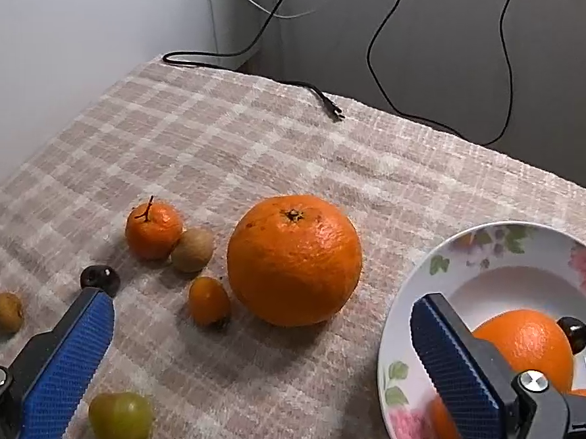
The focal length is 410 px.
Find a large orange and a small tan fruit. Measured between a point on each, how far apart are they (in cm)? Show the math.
Large orange: at (295, 255), depth ≈ 19.4 cm
Small tan fruit: at (192, 251), depth ≈ 24.7 cm
Offset in the image plane ≈ 5.9 cm
Depth offset = 24.7 - 19.4 = 5.3 cm
Total distance = √(offset in the image plane² + depth offset²) = √(5.9² + 5.3²) = 7.9 cm
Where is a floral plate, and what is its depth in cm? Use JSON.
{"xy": [492, 269], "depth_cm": 21.1}
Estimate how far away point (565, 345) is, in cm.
13.3
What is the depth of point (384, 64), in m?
0.587
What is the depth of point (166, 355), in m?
0.215
